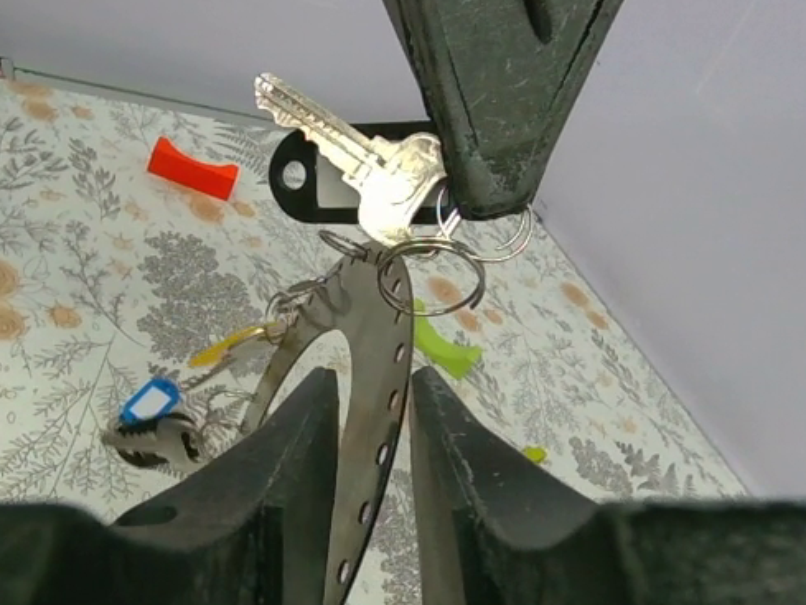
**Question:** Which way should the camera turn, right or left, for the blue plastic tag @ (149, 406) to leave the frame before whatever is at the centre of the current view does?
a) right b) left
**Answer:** a) right

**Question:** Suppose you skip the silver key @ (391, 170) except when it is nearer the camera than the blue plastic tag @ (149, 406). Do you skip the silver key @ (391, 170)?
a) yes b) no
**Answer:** b) no

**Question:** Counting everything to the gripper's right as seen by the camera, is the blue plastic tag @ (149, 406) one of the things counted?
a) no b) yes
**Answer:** a) no

